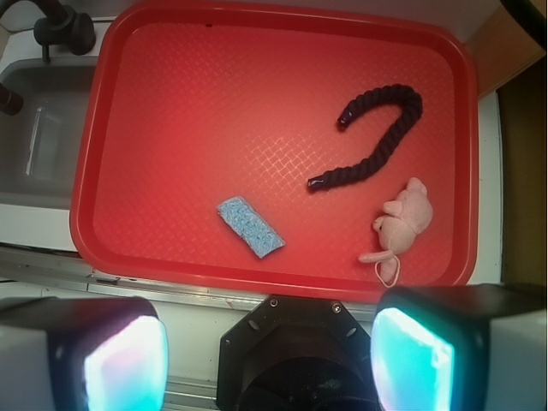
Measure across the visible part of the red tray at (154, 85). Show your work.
True size ≈ 41.5 cm
Edges: (84, 132), (477, 169)
Size in the image = √((477 - 84)² + (169 - 132)²) = 395 px
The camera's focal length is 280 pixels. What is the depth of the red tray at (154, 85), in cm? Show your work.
Distance = focal length · true size / size in the image = 280 · 41.5 / 395 = 29.4 cm
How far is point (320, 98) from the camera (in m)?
0.303
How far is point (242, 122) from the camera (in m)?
0.303
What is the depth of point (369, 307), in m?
0.276
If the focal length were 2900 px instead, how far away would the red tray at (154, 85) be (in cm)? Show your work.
Distance = focal length · true size / size in the image = 2900 · 41.5 / 395 = 304.7 cm
